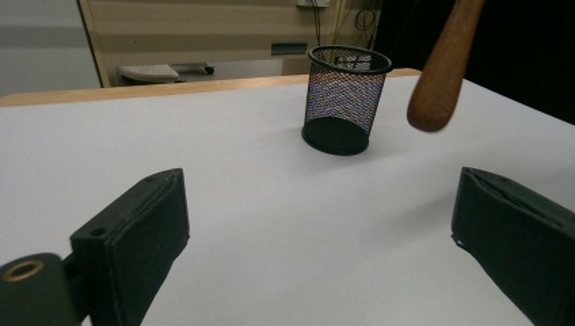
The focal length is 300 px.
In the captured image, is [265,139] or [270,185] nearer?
[270,185]

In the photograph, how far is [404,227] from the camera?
0.250 m

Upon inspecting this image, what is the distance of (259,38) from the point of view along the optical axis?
4.827ft

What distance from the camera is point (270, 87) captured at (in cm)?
47.7

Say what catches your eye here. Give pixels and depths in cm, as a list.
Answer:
- cup (346, 99): 29.7 cm
- brush handle (442, 64): 20.4 cm

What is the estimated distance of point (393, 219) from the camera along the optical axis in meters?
0.257

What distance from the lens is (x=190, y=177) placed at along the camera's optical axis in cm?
27.8

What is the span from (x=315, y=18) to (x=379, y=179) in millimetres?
1436

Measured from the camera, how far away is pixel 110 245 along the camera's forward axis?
0.058 meters

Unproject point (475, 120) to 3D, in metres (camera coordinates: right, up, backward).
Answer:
(0.289, 0.066, -0.452)

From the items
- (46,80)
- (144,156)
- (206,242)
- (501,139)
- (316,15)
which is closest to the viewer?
(206,242)

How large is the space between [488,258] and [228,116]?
34.5 centimetres

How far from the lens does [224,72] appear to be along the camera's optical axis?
7.228 ft

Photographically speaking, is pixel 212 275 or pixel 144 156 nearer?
pixel 212 275

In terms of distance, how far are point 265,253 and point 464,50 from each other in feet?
0.658

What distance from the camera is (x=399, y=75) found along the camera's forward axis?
665mm

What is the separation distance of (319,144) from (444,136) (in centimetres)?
18.7

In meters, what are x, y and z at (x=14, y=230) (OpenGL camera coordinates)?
(-0.196, -0.048, -0.210)
